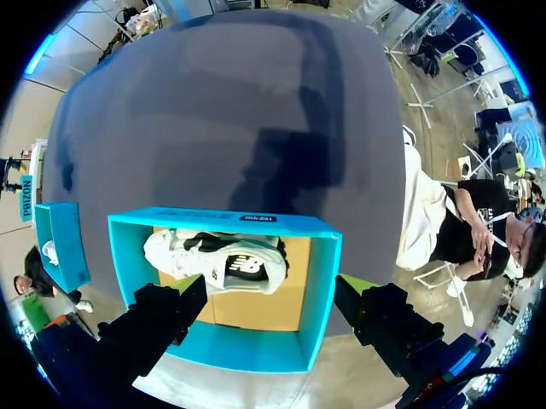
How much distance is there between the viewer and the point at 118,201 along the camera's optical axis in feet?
1.153

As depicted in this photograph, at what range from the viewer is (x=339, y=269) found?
367 millimetres

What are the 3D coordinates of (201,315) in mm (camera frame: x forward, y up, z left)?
(370, -269, 175)

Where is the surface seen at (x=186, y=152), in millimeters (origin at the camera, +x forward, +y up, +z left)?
(341, 121, 182)

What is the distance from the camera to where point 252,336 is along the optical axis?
0.352 metres

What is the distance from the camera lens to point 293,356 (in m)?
0.290

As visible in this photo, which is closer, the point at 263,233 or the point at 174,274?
the point at 263,233

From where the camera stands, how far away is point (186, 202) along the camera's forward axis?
35.1 centimetres

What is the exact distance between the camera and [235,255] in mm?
311

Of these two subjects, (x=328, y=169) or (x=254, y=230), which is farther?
(x=328, y=169)

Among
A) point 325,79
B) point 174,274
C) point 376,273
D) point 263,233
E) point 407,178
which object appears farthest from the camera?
point 407,178

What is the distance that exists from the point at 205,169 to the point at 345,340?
1.740m

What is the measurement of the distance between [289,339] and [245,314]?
12.4 centimetres

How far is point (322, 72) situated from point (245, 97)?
0.638 feet

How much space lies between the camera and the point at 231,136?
1.113ft

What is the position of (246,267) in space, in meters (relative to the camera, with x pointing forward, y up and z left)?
(0.312, -0.106, 0.046)

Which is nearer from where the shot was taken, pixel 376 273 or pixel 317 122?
pixel 317 122

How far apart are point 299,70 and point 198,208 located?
0.387 m

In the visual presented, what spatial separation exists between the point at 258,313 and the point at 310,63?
0.610m

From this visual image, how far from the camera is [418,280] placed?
3.910ft

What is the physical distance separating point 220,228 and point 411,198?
1.659 feet

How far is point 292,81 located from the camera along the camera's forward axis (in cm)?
32.6

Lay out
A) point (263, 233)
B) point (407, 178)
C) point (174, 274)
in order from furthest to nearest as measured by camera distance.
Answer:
point (407, 178) → point (174, 274) → point (263, 233)
